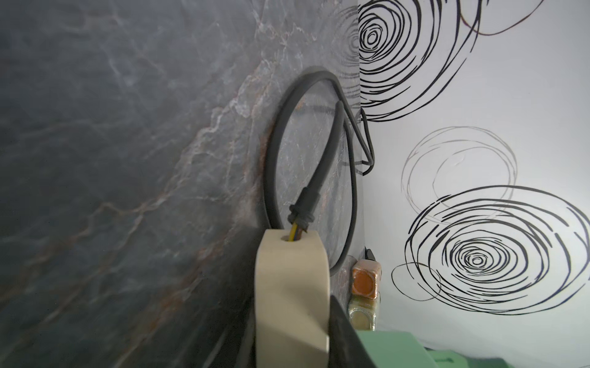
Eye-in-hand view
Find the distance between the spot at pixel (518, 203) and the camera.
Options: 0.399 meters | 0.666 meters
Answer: 0.399 meters
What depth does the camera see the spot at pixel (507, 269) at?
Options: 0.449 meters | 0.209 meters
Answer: 0.449 meters
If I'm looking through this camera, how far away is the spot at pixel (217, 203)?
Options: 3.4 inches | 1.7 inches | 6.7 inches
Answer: 3.4 inches
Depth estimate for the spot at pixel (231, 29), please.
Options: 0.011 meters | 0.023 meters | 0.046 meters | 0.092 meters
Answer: 0.092 meters
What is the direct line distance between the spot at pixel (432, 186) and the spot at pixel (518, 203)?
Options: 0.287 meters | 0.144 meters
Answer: 0.144 meters
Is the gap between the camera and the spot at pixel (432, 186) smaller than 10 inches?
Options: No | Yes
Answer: No
